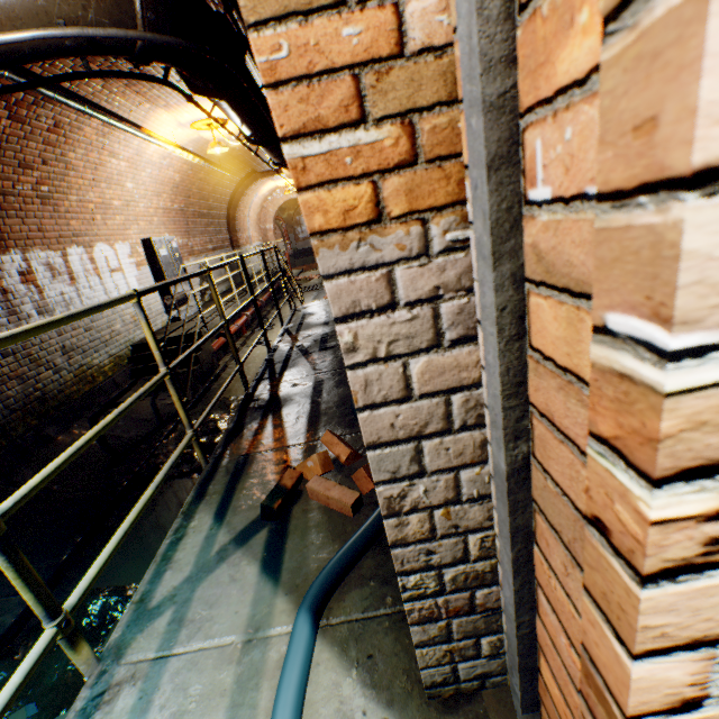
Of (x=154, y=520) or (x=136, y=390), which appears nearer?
(x=154, y=520)

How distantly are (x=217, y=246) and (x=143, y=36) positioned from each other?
11691 millimetres

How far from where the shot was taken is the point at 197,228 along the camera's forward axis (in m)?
11.2

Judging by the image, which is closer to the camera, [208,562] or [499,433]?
[499,433]

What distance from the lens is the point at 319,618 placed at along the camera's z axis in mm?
1347

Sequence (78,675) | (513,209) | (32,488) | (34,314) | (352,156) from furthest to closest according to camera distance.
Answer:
(34,314) > (78,675) > (32,488) > (352,156) > (513,209)

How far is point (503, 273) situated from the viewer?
1.63 ft

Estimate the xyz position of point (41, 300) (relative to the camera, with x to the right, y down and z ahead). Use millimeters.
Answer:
(-4596, -851, 5188)

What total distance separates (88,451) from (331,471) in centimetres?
431

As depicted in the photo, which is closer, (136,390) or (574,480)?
(574,480)

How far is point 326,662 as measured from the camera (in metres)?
1.23

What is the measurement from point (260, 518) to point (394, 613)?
2.95 ft

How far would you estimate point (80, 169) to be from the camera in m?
5.86

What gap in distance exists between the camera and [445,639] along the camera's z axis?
3.26 ft

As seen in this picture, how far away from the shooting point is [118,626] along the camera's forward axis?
59.5 inches

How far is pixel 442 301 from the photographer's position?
26.0 inches

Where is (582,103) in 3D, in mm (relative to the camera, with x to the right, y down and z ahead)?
(202, -231, 325)

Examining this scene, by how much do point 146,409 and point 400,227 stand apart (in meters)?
6.45

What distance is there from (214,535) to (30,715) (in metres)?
1.74

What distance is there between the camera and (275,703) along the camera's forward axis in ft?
3.59

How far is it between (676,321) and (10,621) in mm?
4220

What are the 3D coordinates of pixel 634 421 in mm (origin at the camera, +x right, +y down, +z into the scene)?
(228, 52, 299)

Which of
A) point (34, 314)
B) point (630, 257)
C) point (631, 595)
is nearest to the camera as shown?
point (630, 257)
